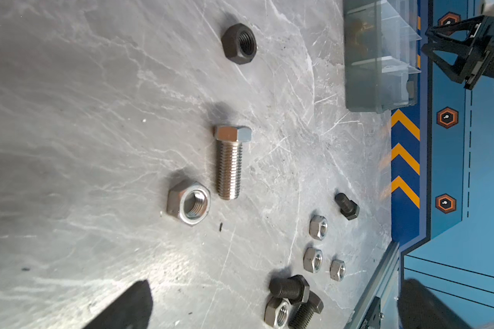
(1) In camera-relative terms, what left/right, up/down and forward/back movement carries the silver bolt at column 230, row 135 to the position of the large silver nut at column 189, row 197? (Unit: inches) Count right and up and forward as positive.
Solution: [-0.9, -1.4, -0.5]
(2) Does the black nut at column 238, row 39 span less than 0.5 in in width? (Y/N)
Solution: N
(3) To land on the black nut at column 238, row 39, should the large silver nut at column 189, row 197 move up or down on screen?
Solution: up
(4) width of the large silver nut at column 189, row 197 less than 0.47 in? (Y/N)
Solution: N
